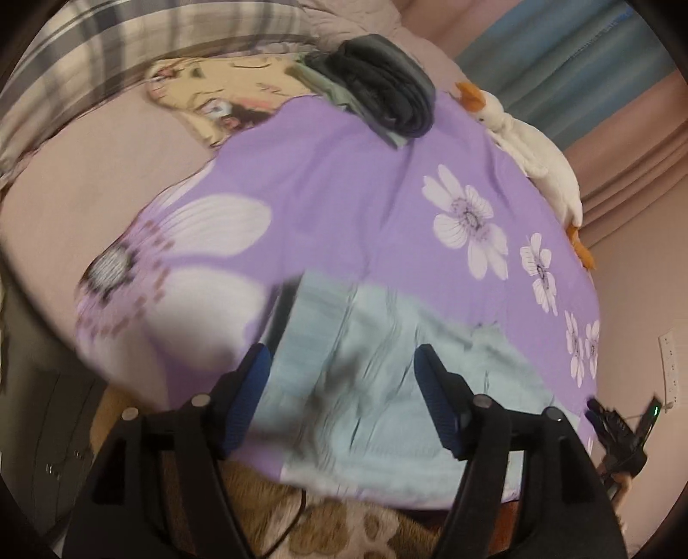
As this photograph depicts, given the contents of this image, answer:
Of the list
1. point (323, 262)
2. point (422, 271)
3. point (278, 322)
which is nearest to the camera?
point (278, 322)

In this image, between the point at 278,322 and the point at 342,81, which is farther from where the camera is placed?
the point at 342,81

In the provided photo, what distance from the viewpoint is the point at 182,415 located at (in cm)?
6.3

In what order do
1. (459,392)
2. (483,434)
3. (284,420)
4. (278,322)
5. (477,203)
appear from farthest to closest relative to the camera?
(477,203) > (278,322) > (284,420) > (459,392) > (483,434)

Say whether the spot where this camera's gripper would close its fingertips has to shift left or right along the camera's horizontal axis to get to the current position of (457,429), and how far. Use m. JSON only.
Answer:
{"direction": "right", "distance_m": 0.035}

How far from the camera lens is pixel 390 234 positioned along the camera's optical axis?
0.955ft

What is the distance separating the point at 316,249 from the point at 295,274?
0.035 meters

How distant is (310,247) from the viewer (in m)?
0.229

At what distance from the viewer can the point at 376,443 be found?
0.174 m

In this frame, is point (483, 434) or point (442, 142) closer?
point (483, 434)

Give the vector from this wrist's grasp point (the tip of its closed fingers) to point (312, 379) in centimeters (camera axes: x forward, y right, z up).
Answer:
(4.1, -2.2, -3.2)

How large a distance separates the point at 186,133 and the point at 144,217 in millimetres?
115

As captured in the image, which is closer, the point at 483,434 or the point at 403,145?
the point at 483,434

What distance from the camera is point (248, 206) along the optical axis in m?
0.209

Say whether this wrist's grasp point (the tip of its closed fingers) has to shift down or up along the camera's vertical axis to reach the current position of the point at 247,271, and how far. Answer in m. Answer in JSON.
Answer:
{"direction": "up", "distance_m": 0.043}

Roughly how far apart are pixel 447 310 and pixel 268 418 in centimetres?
22.9

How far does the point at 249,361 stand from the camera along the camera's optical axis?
3.79 inches

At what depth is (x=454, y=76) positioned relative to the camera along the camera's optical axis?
744 millimetres

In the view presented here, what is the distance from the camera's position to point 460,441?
65mm

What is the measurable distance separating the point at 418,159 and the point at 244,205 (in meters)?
0.335

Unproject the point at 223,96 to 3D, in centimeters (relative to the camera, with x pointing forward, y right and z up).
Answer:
(23.0, -14.3, 21.8)

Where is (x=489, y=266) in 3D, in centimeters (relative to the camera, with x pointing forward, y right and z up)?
(39.8, 24.2, 2.7)

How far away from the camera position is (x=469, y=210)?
44.4cm

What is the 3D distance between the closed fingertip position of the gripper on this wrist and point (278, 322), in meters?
0.073

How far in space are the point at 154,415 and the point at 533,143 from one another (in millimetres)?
1074

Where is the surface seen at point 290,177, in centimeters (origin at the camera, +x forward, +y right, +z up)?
(24.3, -5.4, 10.3)

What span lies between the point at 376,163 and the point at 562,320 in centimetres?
66.6
